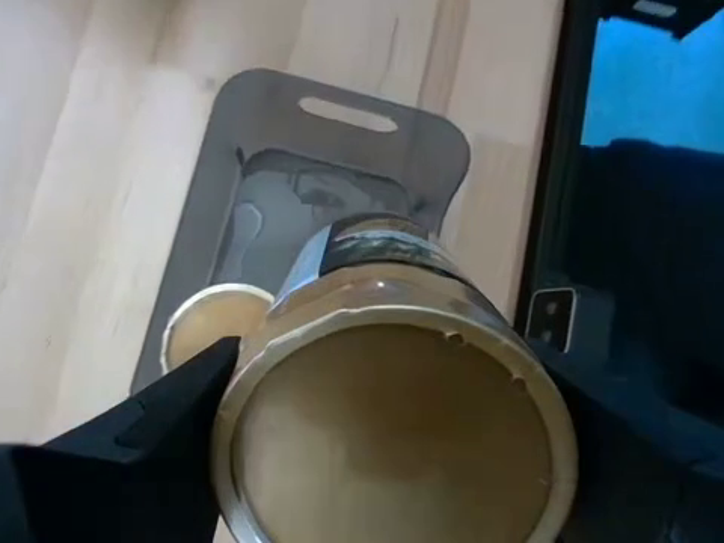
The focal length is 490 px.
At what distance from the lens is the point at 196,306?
18.8cm

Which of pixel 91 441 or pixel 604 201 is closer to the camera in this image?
pixel 91 441

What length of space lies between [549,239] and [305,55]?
0.214 m

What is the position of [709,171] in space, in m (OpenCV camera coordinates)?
(0.259, -0.075, 0.389)

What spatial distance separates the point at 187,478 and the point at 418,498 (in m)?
0.038

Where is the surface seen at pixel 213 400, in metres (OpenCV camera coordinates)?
(-0.025, 0.022, 0.079)

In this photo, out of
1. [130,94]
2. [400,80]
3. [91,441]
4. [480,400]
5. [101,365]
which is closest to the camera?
[91,441]

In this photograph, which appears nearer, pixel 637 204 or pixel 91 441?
pixel 91 441

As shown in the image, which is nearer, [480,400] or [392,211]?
[480,400]

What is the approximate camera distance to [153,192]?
312 millimetres

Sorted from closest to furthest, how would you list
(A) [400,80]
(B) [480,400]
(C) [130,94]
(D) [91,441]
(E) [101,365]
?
(D) [91,441], (B) [480,400], (E) [101,365], (C) [130,94], (A) [400,80]

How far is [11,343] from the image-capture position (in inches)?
11.18

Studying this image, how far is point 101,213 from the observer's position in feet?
0.999

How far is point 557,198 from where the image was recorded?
35.8 cm

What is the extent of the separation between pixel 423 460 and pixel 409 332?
0.074 ft

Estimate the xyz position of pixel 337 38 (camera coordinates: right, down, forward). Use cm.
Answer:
(-1.9, -16.7, 35.1)

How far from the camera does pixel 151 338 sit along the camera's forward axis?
0.982 feet

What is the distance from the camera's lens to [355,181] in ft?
1.106

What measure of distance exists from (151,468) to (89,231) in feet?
0.952

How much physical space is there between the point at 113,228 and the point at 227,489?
0.895ft

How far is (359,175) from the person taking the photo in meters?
0.338

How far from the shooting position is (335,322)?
76 millimetres
